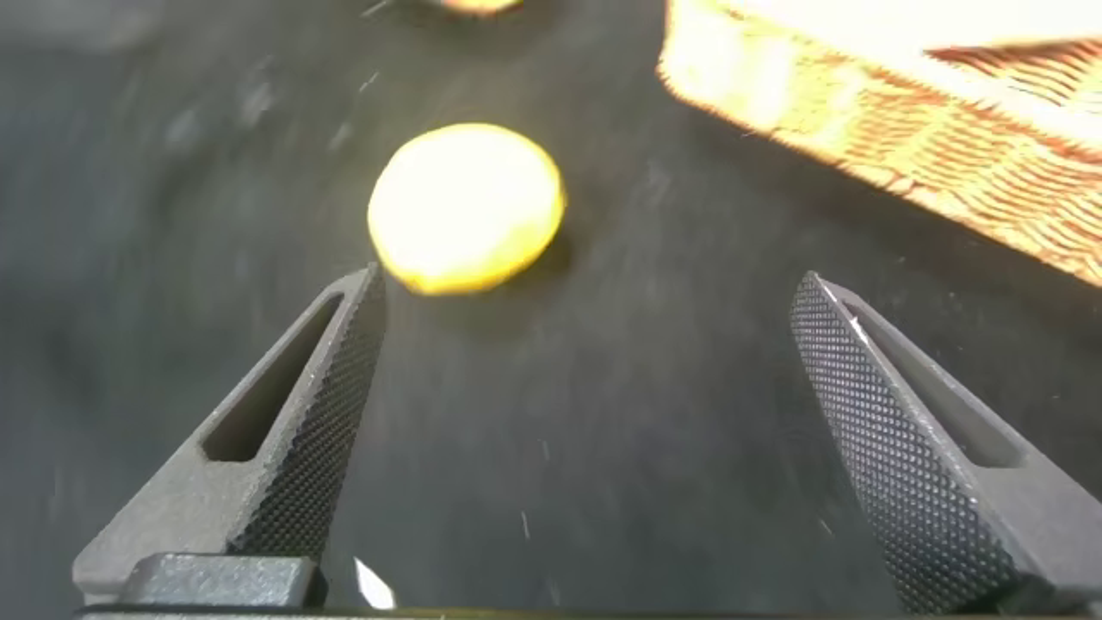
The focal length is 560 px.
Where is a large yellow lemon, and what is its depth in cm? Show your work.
Pixel: (465, 207)
Edges: (373, 238), (558, 177)
Size in the image = sqrt((558 - 373)**2 + (238 - 177)**2) = 195 px
True size ~ 8.3 cm
Depth = focal length * true size / size in the image = 560 * 8.3 / 195 = 23.8 cm
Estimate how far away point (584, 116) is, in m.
0.285
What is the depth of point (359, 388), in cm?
11.0
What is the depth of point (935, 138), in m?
0.210
